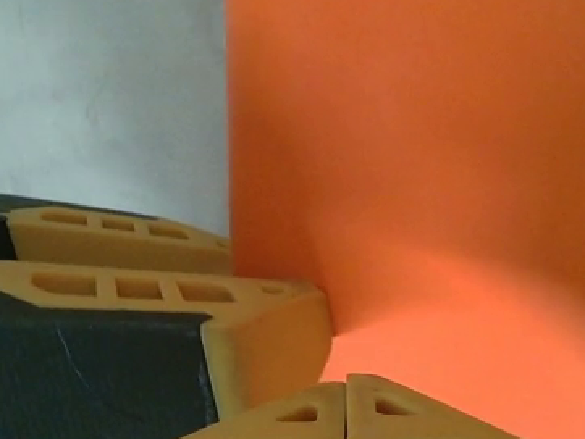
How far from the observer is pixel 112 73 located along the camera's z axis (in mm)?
191

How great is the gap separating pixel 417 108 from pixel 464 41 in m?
0.01

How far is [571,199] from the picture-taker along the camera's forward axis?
0.09 metres

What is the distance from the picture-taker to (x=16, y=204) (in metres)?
0.16

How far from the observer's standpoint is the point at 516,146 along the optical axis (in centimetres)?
9.6

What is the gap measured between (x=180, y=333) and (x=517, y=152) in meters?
0.06

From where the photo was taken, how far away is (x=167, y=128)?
17.7cm

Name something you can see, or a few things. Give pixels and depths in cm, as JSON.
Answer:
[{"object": "paper", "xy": [527, 86], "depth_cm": 9.1}]

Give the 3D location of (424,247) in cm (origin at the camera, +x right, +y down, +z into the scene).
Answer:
(2.5, 0.5, 11.8)

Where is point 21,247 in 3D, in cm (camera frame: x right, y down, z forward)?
(-5.7, 0.6, 14.1)

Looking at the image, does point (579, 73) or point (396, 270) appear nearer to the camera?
point (579, 73)

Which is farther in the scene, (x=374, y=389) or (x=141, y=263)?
(x=141, y=263)

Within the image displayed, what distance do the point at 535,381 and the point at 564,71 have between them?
0.05m

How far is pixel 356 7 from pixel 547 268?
0.06m

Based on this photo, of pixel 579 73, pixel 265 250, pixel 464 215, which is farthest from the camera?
pixel 265 250

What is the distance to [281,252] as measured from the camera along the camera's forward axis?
0.14 metres

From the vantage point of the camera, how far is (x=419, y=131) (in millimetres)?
110

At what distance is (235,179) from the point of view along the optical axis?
154 millimetres
